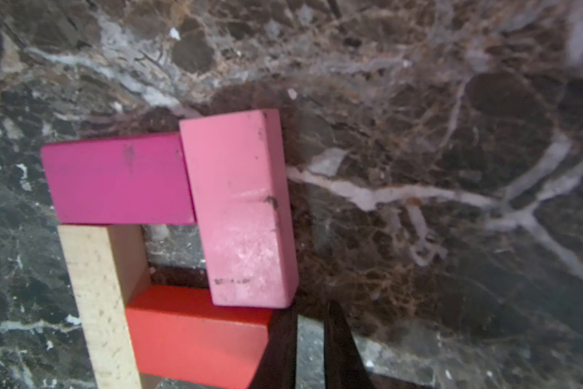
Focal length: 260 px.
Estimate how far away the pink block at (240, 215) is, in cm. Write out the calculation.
Physical size ≈ 6.0 cm
Edge pixels: (228, 114), (251, 306)
Size in pixels = sqrt((251 - 228)^2 + (306 - 114)^2) = 193 px
Distance from the camera = focal length * physical size / size in pixels = 260 * 6.0 / 193 = 8.1 cm
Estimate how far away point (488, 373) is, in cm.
9.0
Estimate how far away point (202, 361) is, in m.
0.097
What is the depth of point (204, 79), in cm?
9.1
